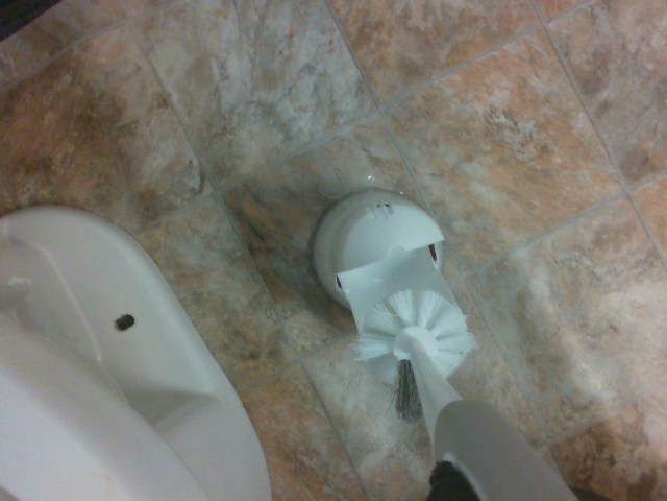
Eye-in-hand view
Compare the depth of the surface at 33,337 and the surface at 424,235. Which is farther?
A: the surface at 424,235
B: the surface at 33,337
A
Along the viewing direction, how far away is the surface at 339,36?
A: 0.452 metres
B: 0.689 metres
C: 0.297 metres
D: 0.195 metres
B
What's the distance to the surface at 217,208 from the camera position?
A: 1.063 metres
B: 0.687 metres
B
Estimate depth: the surface at 635,423.
A: 0.691 metres
B: 1.501 metres
A
Let me know the depth of the surface at 53,129.
A: 0.436 metres
B: 0.684 metres
B
